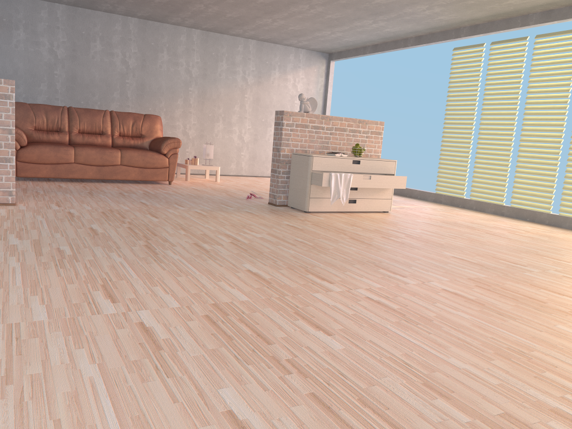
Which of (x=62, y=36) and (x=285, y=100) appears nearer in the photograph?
(x=62, y=36)

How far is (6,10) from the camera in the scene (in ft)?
23.2

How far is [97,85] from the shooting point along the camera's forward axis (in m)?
7.80

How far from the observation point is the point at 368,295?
2.51 m

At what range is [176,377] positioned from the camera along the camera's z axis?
153cm

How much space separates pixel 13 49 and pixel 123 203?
13.1 ft

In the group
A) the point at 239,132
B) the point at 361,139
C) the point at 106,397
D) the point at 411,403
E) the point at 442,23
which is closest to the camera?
the point at 106,397

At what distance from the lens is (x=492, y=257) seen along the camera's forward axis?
3709 millimetres

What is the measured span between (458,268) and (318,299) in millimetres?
1304

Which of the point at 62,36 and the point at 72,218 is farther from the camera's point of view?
the point at 62,36

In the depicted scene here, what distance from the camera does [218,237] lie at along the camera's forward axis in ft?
11.9

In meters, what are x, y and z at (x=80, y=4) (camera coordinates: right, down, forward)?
(-3.03, -3.09, 7.28)

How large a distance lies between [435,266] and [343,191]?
1.98 meters

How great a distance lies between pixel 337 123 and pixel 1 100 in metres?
3.38

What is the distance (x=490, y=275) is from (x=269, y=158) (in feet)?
22.0

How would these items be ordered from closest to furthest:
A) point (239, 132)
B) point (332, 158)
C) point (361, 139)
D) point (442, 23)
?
1. point (332, 158)
2. point (361, 139)
3. point (442, 23)
4. point (239, 132)

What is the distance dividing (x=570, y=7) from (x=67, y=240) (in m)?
5.73

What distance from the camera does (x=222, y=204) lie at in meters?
5.35

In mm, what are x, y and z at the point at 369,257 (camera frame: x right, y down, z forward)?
(570, 292, 3383)

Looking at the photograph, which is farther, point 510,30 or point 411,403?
point 510,30

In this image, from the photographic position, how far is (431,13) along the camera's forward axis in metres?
6.28

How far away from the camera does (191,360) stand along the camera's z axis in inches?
64.9

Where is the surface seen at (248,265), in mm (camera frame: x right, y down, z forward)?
(-223, 298, 2923)
